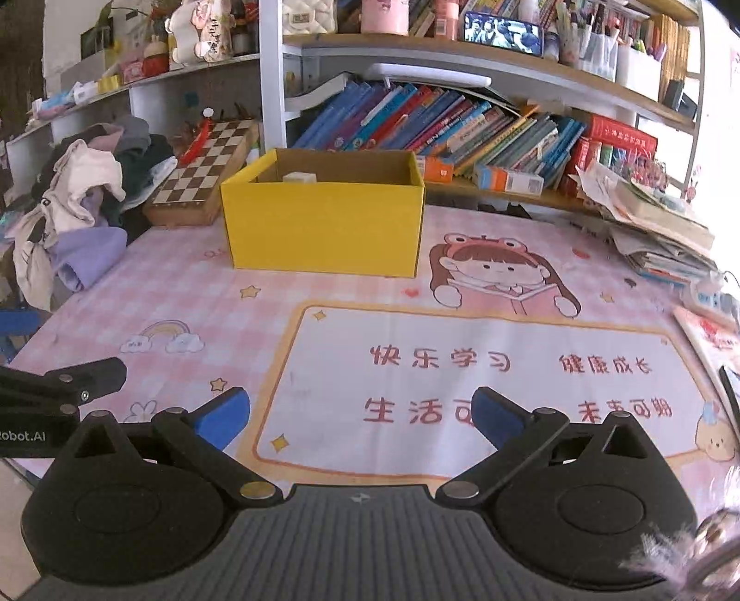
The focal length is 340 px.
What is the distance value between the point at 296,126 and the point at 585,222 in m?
0.664

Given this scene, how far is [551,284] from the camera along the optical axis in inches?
16.81

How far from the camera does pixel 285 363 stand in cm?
30.9

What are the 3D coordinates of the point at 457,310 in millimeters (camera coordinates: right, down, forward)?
(111, 3, 376)

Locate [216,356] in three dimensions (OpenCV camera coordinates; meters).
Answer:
(-0.136, 0.047, 0.312)

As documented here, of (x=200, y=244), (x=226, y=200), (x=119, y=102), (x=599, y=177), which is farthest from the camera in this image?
(x=119, y=102)

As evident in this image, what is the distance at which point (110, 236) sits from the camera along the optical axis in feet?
1.406

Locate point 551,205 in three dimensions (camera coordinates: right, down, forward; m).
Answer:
(0.401, -0.212, 0.610)

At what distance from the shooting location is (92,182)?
420 millimetres

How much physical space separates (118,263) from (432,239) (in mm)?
506

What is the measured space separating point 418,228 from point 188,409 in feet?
0.992

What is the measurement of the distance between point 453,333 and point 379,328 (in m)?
0.076

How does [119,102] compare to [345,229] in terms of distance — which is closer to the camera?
[345,229]

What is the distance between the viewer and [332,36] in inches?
18.84

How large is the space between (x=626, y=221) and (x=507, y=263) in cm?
23.6

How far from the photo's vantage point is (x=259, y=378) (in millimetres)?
292

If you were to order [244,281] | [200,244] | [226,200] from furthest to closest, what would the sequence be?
[200,244] > [244,281] > [226,200]

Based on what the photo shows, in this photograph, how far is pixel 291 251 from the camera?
1.361 feet

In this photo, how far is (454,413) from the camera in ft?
0.869

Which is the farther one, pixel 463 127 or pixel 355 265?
pixel 463 127

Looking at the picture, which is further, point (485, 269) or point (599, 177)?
point (599, 177)

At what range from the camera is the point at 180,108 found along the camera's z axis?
809 millimetres

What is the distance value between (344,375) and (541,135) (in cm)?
65.3
